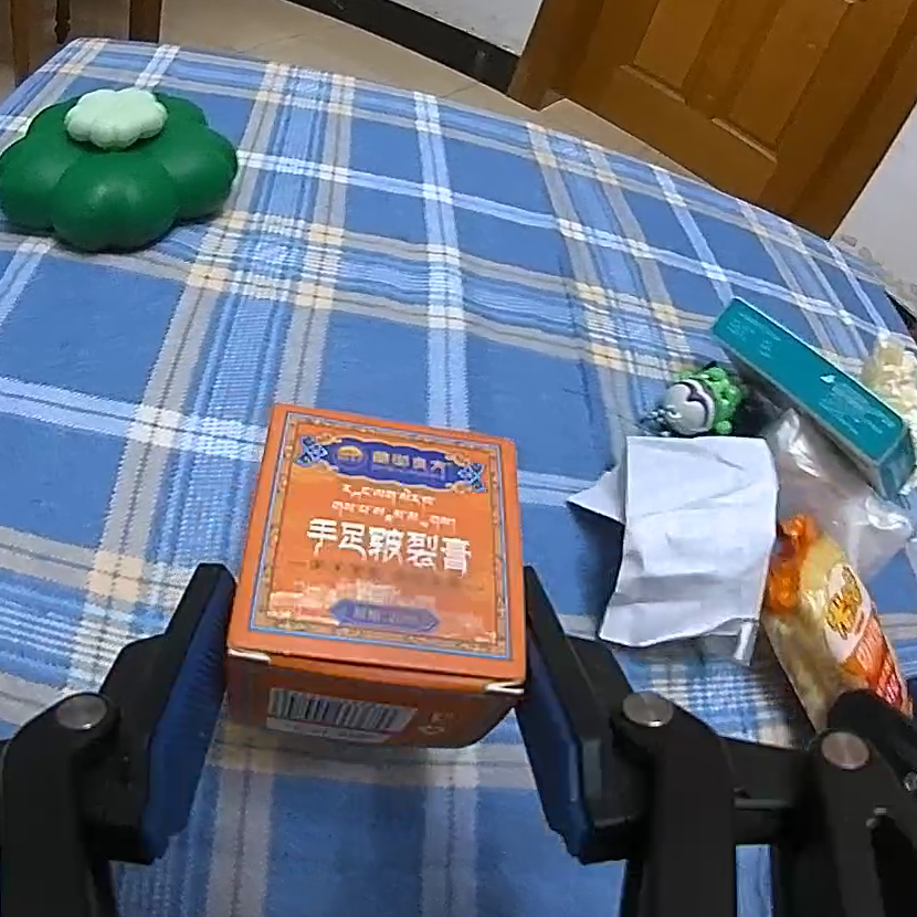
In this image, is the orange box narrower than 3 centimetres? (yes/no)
no
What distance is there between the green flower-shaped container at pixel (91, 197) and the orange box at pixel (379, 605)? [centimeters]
18.3 centimetres
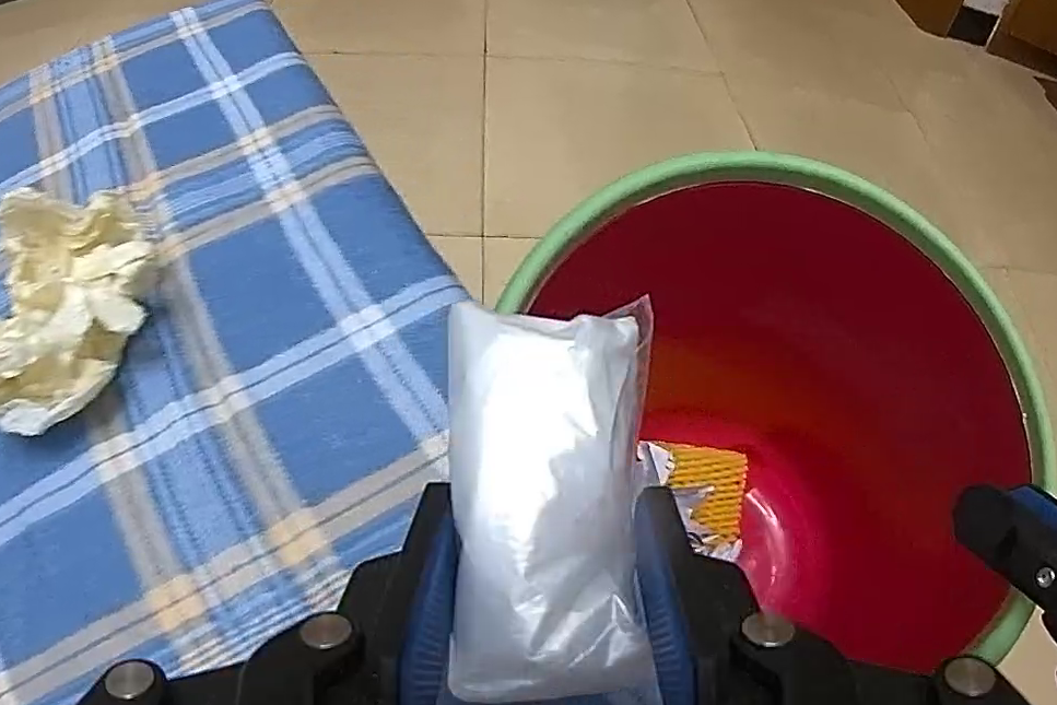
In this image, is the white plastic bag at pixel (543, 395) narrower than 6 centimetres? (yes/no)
yes
